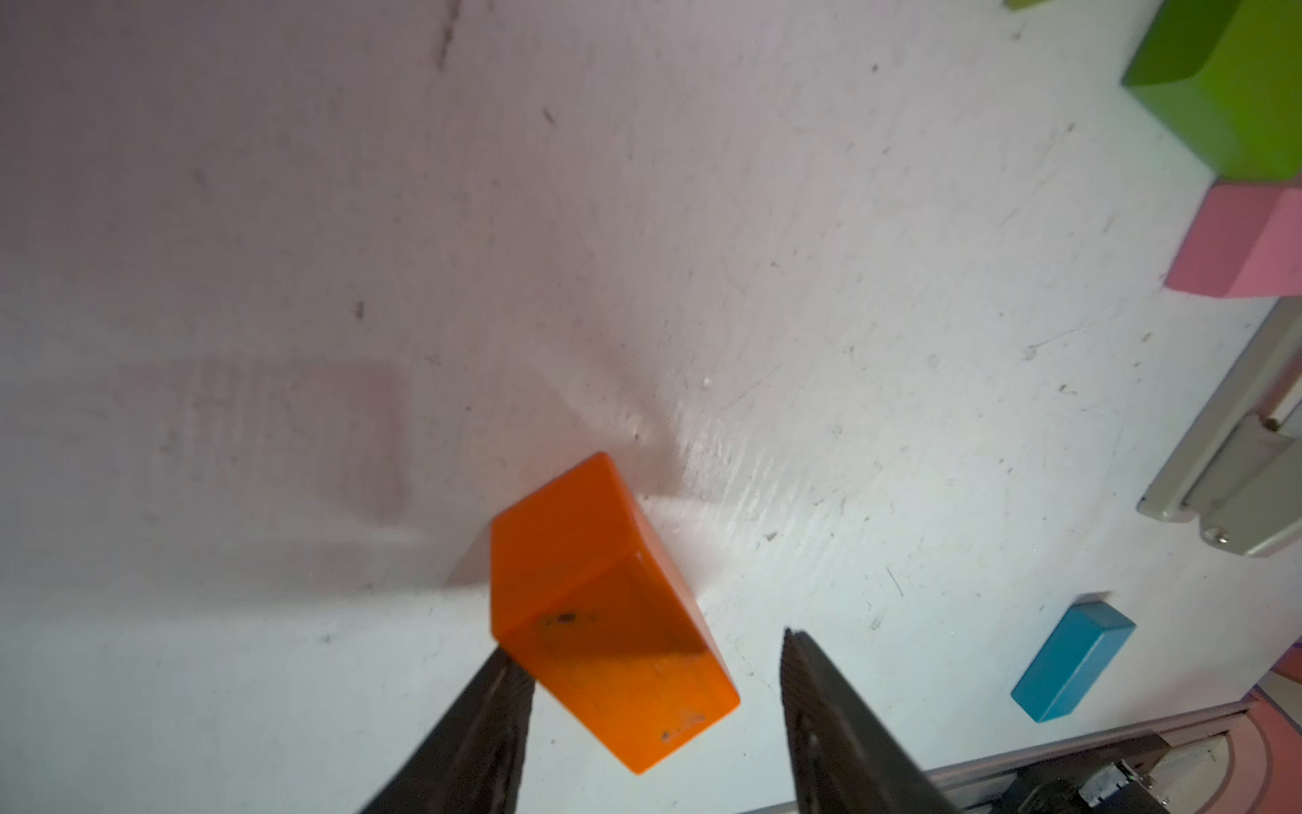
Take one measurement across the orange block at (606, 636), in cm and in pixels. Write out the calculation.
Physical size ≈ 6.3 cm
Endpoints: (523, 499), (674, 749)
Size in the image = √((674 - 523)² + (749 - 499)²) = 292 px
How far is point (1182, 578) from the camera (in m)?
0.252
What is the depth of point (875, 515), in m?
0.141
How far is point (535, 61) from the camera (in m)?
0.070
